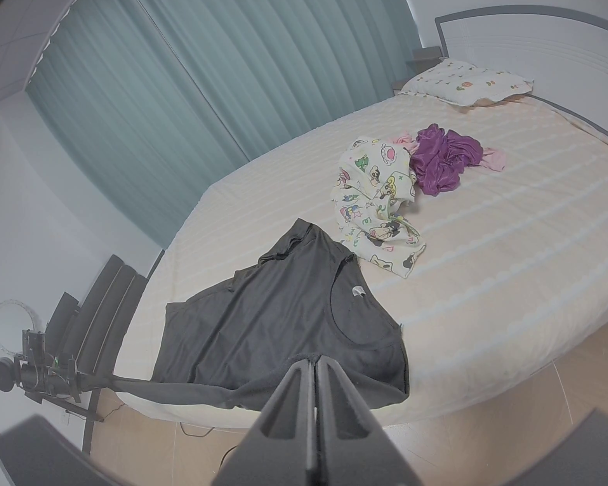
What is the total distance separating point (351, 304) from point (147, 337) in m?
0.690

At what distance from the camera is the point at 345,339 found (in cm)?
28.0

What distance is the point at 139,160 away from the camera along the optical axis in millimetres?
1567

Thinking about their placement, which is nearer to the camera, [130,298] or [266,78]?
[266,78]

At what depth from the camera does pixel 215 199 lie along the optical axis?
116.4cm

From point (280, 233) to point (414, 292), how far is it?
378 mm

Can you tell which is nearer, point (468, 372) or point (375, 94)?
point (468, 372)

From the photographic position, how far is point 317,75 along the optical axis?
49.83 inches

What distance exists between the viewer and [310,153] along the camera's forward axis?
915 millimetres

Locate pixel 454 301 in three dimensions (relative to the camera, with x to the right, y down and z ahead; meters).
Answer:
(0.223, 0.083, 0.245)

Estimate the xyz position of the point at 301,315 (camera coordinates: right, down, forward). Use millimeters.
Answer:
(-5, 130, 347)

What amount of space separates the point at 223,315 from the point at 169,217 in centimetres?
217.2

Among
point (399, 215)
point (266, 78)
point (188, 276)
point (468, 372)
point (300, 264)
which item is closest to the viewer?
point (468, 372)

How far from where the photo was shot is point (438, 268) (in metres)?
0.293

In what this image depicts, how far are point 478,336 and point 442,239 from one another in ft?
0.600

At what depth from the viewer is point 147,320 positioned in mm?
609

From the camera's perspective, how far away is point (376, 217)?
35.5 centimetres

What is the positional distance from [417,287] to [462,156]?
1.223 ft

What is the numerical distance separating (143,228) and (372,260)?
9.002 feet

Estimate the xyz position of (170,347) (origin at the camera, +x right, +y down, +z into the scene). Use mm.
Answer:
(-366, 276, 443)

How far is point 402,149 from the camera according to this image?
399mm

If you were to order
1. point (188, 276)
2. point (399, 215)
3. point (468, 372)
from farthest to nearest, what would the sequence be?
point (188, 276) → point (399, 215) → point (468, 372)

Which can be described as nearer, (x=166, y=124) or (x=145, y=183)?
(x=166, y=124)
